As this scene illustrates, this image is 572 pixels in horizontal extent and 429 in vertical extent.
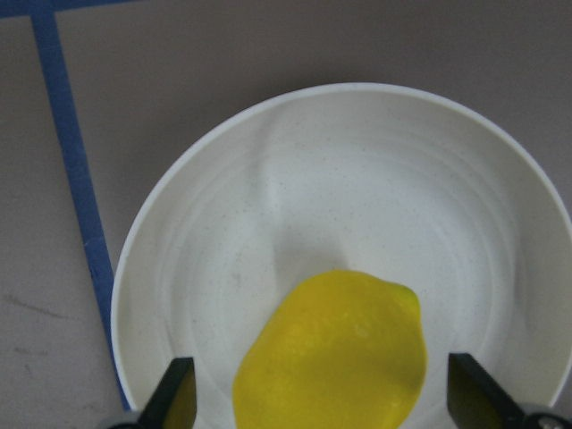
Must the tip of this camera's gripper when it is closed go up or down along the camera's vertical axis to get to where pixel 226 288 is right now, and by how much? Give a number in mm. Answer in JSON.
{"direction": "up", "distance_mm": 24}

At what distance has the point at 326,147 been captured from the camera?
7.03 inches

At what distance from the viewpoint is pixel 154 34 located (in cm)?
17.3

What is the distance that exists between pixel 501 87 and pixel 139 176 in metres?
0.165

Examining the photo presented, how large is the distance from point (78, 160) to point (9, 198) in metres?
0.036

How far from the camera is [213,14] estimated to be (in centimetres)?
17.3

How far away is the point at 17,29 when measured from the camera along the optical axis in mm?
171

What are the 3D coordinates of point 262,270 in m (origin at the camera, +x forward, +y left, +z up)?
(0.191, 0.012, -0.026)

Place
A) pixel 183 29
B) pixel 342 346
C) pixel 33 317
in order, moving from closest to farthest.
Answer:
pixel 342 346 → pixel 183 29 → pixel 33 317

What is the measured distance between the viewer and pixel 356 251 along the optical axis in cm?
19.2

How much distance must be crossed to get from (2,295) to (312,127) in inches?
6.35

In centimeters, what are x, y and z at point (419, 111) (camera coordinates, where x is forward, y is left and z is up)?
(16.3, -5.1, 4.0)

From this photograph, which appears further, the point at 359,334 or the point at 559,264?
the point at 559,264

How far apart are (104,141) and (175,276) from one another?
6.7 centimetres

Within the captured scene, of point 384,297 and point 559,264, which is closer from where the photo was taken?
point 384,297

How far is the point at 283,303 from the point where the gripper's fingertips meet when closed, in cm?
3.1

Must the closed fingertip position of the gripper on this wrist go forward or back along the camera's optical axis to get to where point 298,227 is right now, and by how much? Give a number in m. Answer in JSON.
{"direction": "forward", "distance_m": 0.028}

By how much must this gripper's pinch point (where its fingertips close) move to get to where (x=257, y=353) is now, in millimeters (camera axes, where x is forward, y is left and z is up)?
(1, 23, 4)

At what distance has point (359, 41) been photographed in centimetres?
17.8

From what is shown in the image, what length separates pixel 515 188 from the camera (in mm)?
175

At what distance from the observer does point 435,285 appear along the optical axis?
0.197 metres

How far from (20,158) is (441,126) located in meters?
0.179

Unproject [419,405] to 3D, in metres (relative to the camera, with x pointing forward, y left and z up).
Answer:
(0.208, -0.066, -0.095)

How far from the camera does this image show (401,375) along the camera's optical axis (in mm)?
146

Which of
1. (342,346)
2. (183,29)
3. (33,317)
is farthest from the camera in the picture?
(33,317)

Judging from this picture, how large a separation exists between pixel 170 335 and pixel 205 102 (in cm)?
10.6
